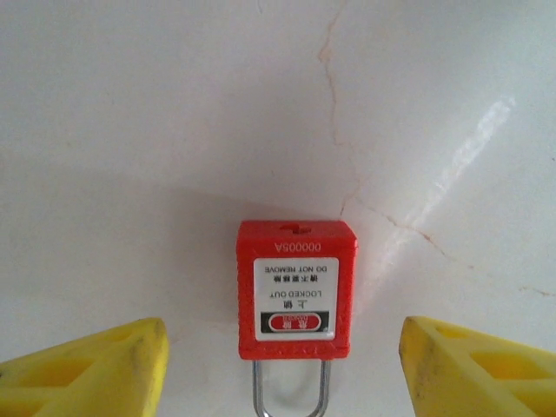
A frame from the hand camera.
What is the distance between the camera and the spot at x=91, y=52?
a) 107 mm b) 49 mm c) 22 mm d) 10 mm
a
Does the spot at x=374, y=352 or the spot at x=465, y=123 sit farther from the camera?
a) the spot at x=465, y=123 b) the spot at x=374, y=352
b
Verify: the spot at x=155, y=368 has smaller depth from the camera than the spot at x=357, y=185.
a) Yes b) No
a
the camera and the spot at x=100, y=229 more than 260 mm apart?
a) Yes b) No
b
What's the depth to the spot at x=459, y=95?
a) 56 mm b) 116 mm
b
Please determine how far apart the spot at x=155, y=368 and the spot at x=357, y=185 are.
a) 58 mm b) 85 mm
b
